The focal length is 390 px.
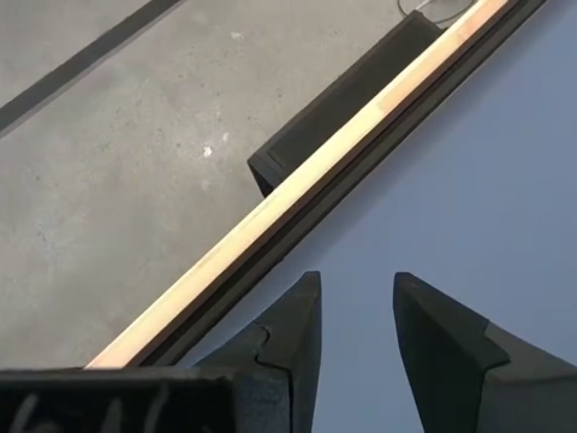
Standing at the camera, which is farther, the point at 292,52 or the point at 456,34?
the point at 292,52

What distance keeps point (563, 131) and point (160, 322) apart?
0.339 meters

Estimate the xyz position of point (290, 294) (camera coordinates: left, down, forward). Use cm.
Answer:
(-0.1, 1.8, 8.9)

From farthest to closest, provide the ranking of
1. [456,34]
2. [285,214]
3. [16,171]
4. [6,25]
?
[6,25], [16,171], [456,34], [285,214]

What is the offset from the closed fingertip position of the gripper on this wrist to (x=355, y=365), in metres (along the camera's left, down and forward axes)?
(-0.026, 0.083, 0.157)

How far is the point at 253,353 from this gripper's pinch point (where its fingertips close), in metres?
0.052

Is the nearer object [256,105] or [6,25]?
[256,105]

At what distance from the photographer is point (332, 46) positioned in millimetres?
1352

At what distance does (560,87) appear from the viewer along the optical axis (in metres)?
0.303

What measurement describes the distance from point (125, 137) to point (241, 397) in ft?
4.745

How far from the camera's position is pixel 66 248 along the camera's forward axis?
1268mm

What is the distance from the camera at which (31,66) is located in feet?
4.827

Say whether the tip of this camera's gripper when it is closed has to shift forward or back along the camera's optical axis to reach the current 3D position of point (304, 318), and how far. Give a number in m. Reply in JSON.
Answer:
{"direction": "back", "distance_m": 0.033}

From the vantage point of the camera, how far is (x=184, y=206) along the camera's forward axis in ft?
4.119

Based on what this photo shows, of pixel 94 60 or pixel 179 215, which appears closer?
pixel 179 215

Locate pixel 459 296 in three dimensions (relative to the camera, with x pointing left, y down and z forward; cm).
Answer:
(-12.4, 5.8, 26.9)

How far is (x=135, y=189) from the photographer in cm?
129.4

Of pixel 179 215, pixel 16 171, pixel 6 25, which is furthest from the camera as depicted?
pixel 6 25

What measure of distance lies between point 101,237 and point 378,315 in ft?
3.870

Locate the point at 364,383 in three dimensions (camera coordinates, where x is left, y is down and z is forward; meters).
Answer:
(-0.053, 0.114, 0.261)

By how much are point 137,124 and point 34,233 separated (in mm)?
473

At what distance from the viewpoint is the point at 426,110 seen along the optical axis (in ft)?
0.986

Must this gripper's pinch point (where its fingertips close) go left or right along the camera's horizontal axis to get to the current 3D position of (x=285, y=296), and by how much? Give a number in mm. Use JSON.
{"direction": "left", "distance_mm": 21}

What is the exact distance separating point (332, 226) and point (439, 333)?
0.731ft

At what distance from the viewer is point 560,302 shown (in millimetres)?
260

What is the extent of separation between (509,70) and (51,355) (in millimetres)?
1338

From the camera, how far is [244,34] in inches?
55.45
